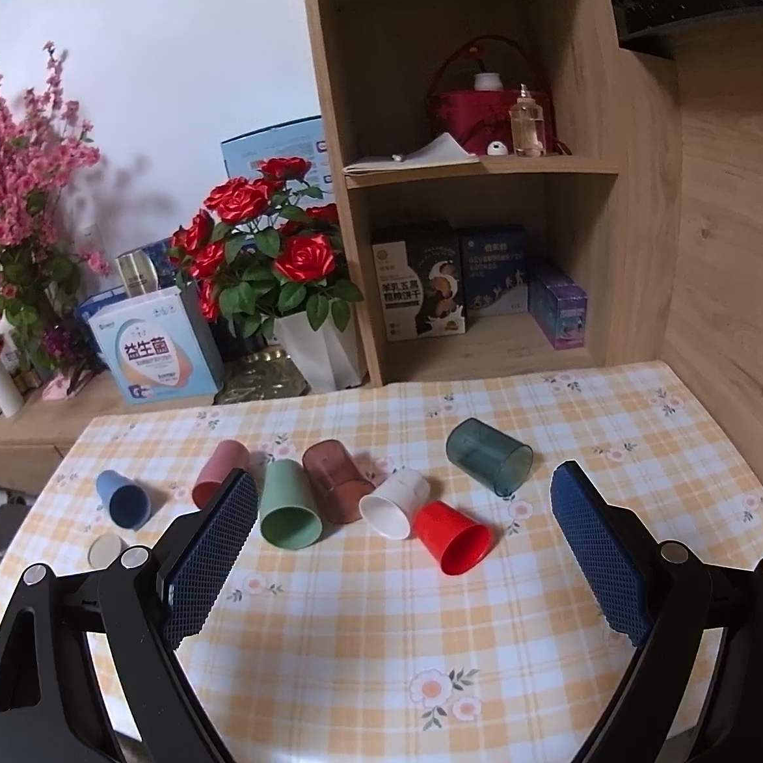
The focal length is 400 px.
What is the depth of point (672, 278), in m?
0.572
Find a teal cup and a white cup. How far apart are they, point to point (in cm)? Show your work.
Teal cup: pixel (488, 456), depth ≈ 44.4 cm
White cup: pixel (396, 507), depth ≈ 40.5 cm
Offset in the image plane ≈ 11.4 cm
Depth offset = 44.4 - 40.5 = 3.9 cm
Total distance = √(offset in the image plane² + depth offset²) = √(11.4² + 3.9²) = 12.0 cm
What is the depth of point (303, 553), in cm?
42.3
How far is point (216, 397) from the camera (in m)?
0.782
